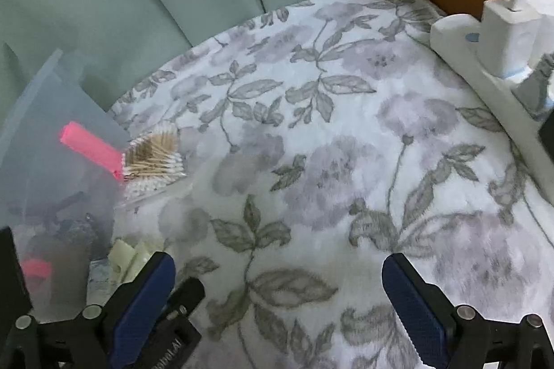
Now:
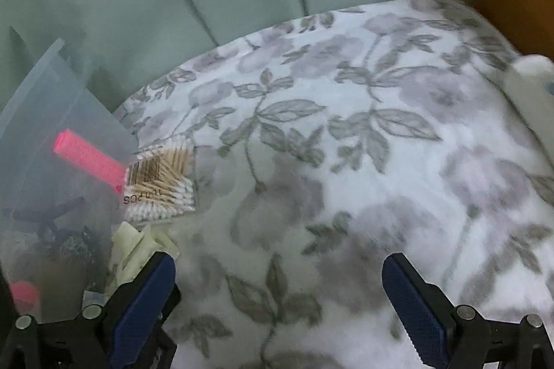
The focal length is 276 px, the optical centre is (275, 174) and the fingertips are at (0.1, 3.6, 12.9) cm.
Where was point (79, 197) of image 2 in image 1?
[79, 191]
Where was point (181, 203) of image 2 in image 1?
[173, 171]
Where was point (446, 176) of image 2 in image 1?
[381, 117]
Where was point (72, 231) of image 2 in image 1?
[75, 219]
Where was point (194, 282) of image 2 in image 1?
[186, 232]
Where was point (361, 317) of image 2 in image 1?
[323, 232]
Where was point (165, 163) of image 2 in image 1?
[156, 143]
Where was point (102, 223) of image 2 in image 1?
[104, 207]
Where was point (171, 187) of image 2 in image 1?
[163, 160]
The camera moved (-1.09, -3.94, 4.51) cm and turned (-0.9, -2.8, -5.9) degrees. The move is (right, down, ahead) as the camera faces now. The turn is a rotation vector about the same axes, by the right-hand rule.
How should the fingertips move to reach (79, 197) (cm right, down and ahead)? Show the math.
In image 1: (79, 191)
Lens distortion: too large to triangulate
Estimated depth: about 21.1 cm
Right of the camera: about -18.4 cm
Down from the camera: about 2.1 cm
Offset = (right, down, depth) - fingertips = (-18.4, 2.1, 21.1) - (0.1, 3.6, 12.9) = (-18.5, -1.5, 8.2) cm
Between the fingers? no
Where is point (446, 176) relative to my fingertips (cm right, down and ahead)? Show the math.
In image 1: (381, 117)
Lens distortion: too large to triangulate
Estimated depth: about 14.9 cm
Right of the camera: about 10.7 cm
Down from the camera: about 0.1 cm
Offset = (right, down, depth) - fingertips = (10.7, 0.1, 14.9) - (0.1, 3.6, 12.9) = (10.6, -3.5, 2.0) cm
Between the fingers? no
